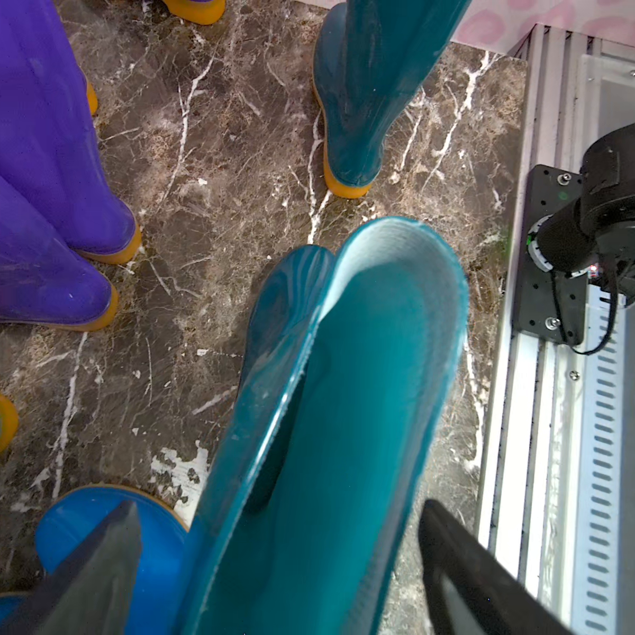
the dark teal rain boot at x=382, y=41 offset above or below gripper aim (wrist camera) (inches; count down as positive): -5.4
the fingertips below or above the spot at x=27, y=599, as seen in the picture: above
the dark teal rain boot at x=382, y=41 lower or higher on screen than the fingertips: higher
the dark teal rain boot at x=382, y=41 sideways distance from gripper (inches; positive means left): -3.0
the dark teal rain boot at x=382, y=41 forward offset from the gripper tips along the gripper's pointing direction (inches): 9.7
